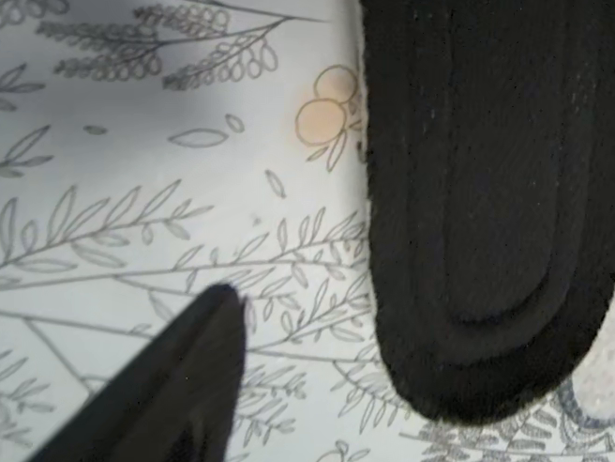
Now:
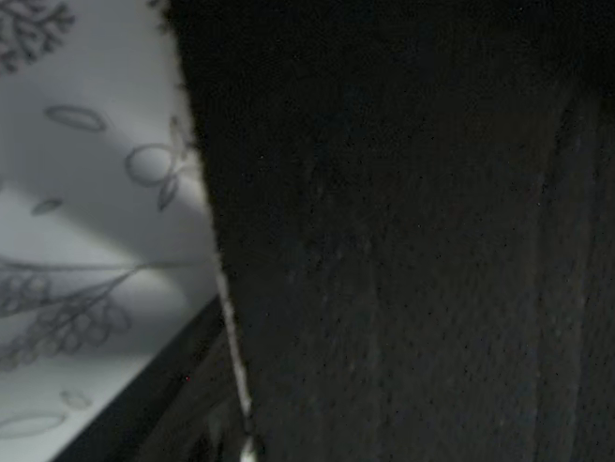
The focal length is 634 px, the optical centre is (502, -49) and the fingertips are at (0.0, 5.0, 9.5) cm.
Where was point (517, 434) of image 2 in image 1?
[543, 200]
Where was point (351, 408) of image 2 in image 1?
[428, 153]
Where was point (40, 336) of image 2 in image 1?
[217, 63]
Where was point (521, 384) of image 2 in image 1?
[548, 150]
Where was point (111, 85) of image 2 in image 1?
out of view
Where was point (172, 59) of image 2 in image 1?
out of view
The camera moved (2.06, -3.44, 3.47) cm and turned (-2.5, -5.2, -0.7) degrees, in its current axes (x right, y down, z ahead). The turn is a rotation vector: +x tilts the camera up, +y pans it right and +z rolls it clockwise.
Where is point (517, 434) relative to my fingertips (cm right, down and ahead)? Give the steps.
In image 1: (543, 200)
Lens distortion: small
With the camera's turn undone = (543, 200) rotated by (2.5, 5.2, 0.7) degrees = (597, 172)
Disparity in y = 172 - 434 = -262 px
Pixels from centre = 172 - (-49) = 221 px
Depth = (focal length × move down - pixels from centre × move ahead) / disparity = (634 × (-3.44) - 221 × 3.47) / (-262) = (-2180.96 - 766.87) / (-262) = -2947.83 / (-262) = 11.3 cm
Right of the camera ≈ 0.3 cm
Down from the camera ≈ 8.1 cm
From the fingertips = (right, down, depth) - fingertips = (0.3, 8.1, 11.3) - (0.0, 5.0, 9.5) = (0.3, 3.1, 1.8) cm
Between the fingers? no
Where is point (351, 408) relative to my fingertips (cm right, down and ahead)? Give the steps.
In image 1: (428, 153)
Lens distortion: small
With the camera's turn undone = (428, 153) rotated by (2.5, 5.2, 0.7) degrees = (484, 121)
Disparity in y = 121 - 408 = -287 px
Pixels from centre = 121 - (-49) = 170 px
Depth = (focal length × move down - pixels from centre × move ahead) / disparity = (634 × (-3.44) - 170 × 3.47) / (-287) = (-2180.96 - 589.9) / (-287) = -2770.86 / (-287) = 9.7 cm
Right of the camera ≈ -2.3 cm
Down from the camera ≈ 6.5 cm
From the fingertips = (right, down, depth) - fingertips = (-2.3, 6.5, 9.7) - (0.0, 5.0, 9.5) = (-2.3, 1.5, 0.2) cm
Between the fingers? maybe
